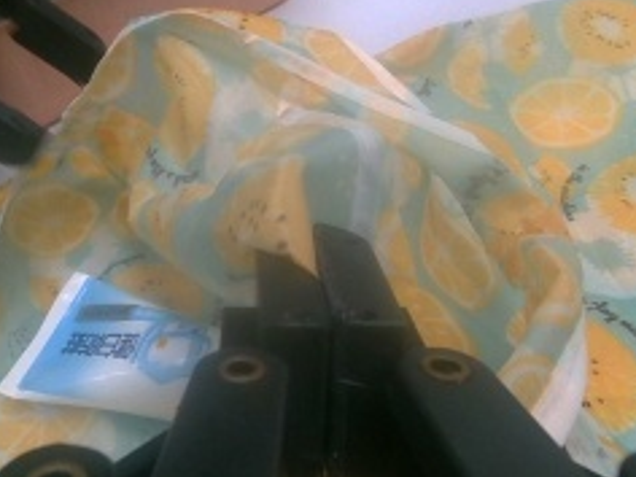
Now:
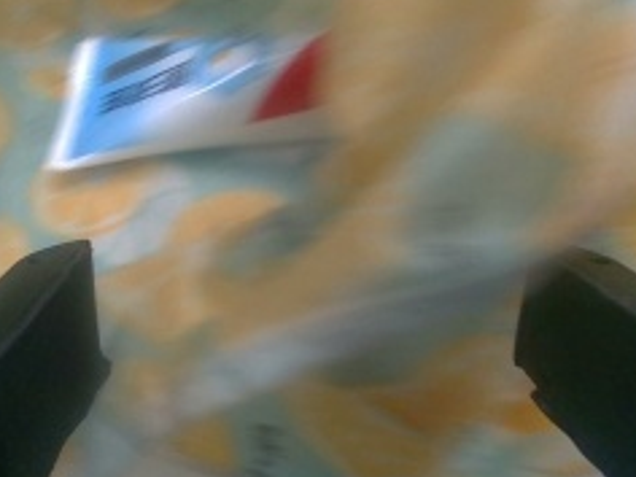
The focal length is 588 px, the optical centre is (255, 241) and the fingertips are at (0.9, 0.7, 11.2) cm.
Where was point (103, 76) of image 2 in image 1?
[80, 313]
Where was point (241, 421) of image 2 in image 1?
out of view
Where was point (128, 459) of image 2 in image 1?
out of view
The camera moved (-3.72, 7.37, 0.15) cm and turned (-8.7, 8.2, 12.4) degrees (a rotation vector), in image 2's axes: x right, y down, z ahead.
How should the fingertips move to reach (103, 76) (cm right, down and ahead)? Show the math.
Match in image 1: (80, 313)
Lens distortion: small
Corrected for the turn = (80, 313) rotated by (8.7, -8.2, -12.4) degrees = (-2, 272)
Parallax in y = 272 - 76 = 196 px
Pixels from centre = 272 - 241 = 31 px
Depth = (focal length * move down - pixels from centre * move ahead) / parallax = (588 * 7.37 - 31 * 0.15) / 196 = (4333.56 - 4.65) / 196 = 4328.91 / 196 = 22.1 cm
Right of the camera = (x - centre x) * depth / focal length = (103 - 255) * 22.1 / 588 = -5.7 cm
Down from the camera = (y - centre y) * depth / focal length = (76 - 241) * 22.1 / 588 = -6.2 cm
From the fingertips = (right, down, depth) - fingertips = (-5.7, -6.2, 22.1) - (0.9, 0.7, 11.2) = (-6.6, -6.9, 10.9) cm
Between the fingers? no
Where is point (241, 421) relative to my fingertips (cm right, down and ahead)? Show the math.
Match in image 1: out of view, so can't triangulate
Estimated depth ~ 15.9 cm
Right of the camera = (x - centre x) * depth / focal length = (241 - 255) * 15.9 / 588 = -0.4 cm
Down from the camera = (y - centre y) * depth / focal length = (421 - 241) * 15.9 / 588 = 4.9 cm
From the fingertips = (right, down, depth) - fingertips = (-0.4, 4.9, 15.9) - (0.9, 0.7, 11.2) = (-1.3, 4.2, 4.7) cm
Between the fingers? no
